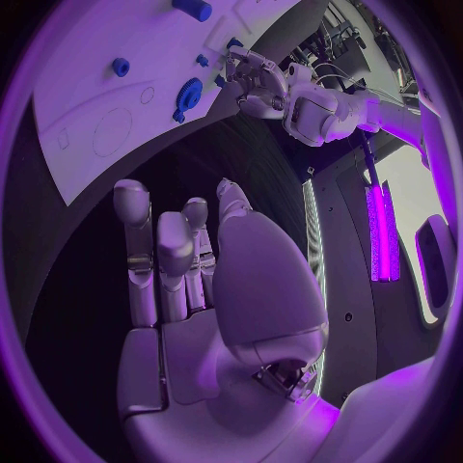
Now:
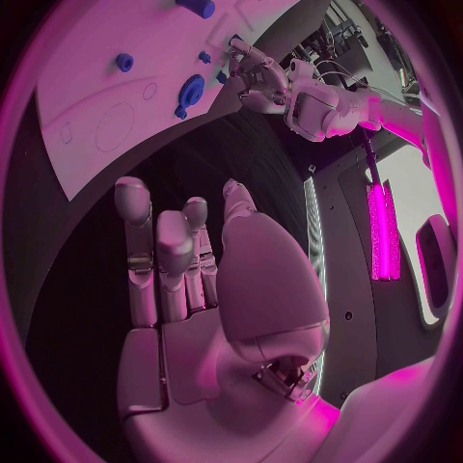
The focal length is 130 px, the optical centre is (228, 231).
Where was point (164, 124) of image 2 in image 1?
[162, 128]
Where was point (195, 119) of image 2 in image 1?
[193, 122]
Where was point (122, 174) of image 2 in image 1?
[121, 177]
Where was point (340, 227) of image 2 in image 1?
[338, 228]
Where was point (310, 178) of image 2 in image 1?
[308, 181]
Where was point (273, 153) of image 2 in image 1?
[272, 156]
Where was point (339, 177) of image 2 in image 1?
[337, 178]
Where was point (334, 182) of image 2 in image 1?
[332, 184]
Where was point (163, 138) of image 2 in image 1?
[161, 142]
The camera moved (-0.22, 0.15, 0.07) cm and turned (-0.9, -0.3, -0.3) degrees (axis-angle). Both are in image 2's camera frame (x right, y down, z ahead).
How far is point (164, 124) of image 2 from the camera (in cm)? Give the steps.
Same point in image 1: (162, 128)
Lens distortion: too large to triangulate
Depth by eye ~ 21.6 cm
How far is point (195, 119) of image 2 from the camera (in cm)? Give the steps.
Same point in image 1: (193, 122)
Lens distortion: too large to triangulate
Depth by eye ~ 32.6 cm
